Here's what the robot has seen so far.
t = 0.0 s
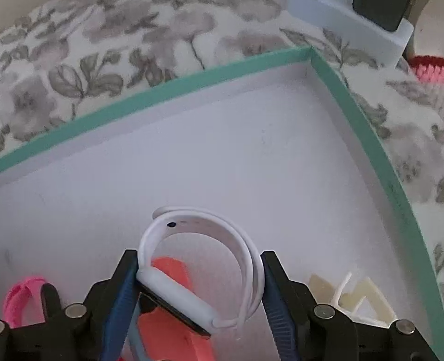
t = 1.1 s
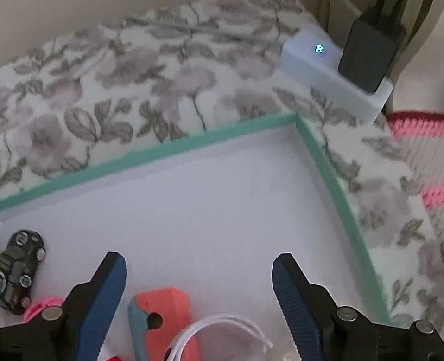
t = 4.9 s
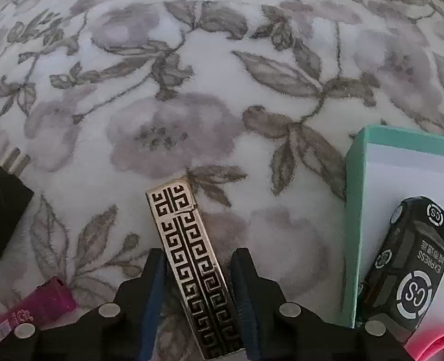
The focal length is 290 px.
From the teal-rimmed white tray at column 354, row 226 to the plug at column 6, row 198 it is seven inches.
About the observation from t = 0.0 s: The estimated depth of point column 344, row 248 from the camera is six inches.
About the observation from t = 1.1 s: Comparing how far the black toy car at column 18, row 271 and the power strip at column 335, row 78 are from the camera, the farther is the power strip.
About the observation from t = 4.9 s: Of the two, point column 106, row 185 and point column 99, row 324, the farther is point column 106, row 185.
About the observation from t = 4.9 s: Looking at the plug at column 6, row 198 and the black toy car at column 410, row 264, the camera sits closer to the black toy car.
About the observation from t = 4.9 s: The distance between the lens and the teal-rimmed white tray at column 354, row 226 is four inches.
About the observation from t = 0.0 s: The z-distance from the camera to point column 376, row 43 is eight inches.
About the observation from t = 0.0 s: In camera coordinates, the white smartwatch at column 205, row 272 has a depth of six inches.
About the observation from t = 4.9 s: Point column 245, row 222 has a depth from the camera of five inches.
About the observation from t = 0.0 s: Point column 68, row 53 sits nine inches from the camera.
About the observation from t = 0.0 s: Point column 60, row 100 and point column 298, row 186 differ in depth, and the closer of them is point column 298, row 186.
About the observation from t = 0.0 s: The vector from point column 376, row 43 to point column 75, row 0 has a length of thirteen inches.
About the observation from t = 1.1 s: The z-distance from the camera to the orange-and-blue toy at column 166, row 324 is six inches.
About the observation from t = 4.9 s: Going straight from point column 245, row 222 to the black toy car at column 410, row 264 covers three inches.
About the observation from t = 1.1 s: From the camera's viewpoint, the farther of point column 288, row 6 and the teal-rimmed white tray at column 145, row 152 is point column 288, row 6.
